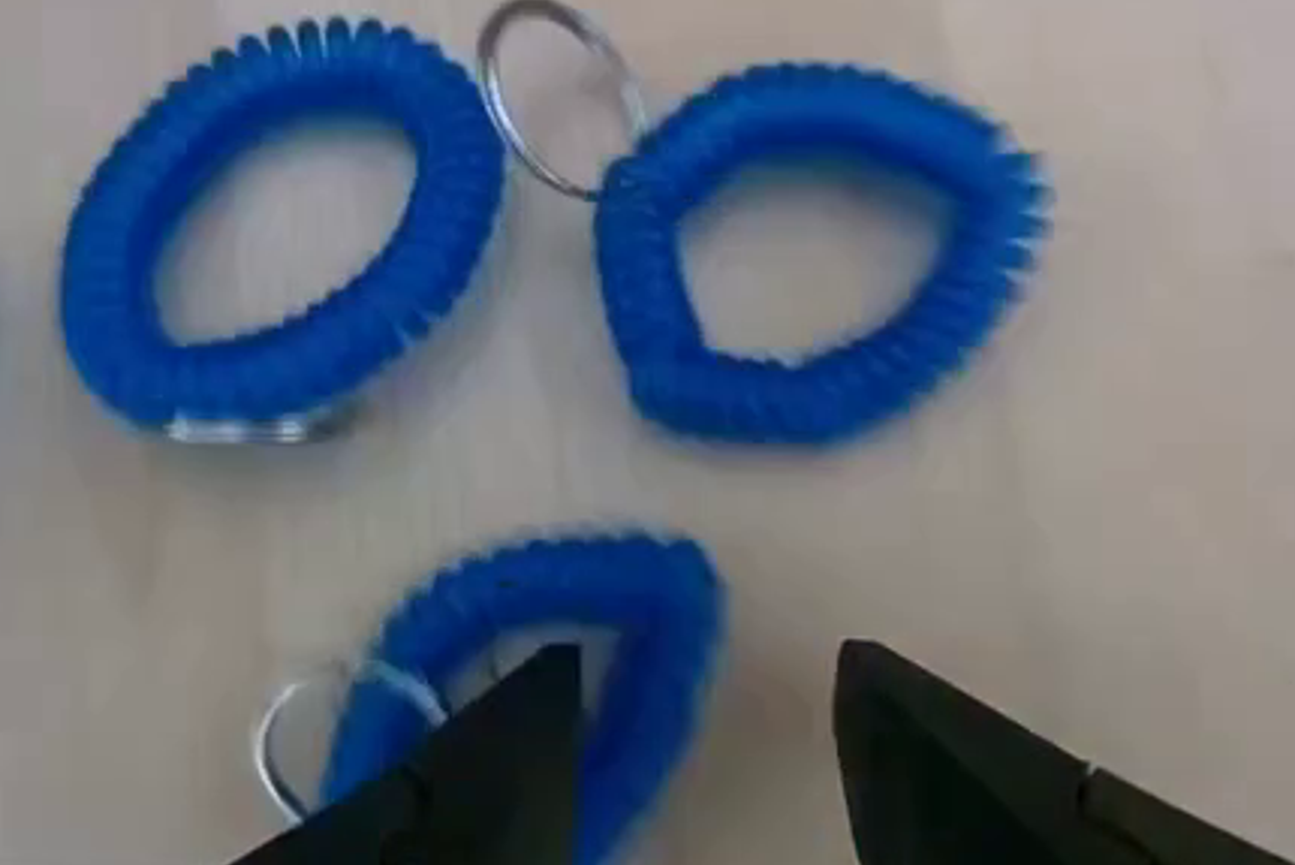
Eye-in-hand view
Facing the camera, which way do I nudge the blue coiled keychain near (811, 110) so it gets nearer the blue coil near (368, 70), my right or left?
right
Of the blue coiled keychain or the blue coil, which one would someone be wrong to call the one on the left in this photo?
the blue coiled keychain
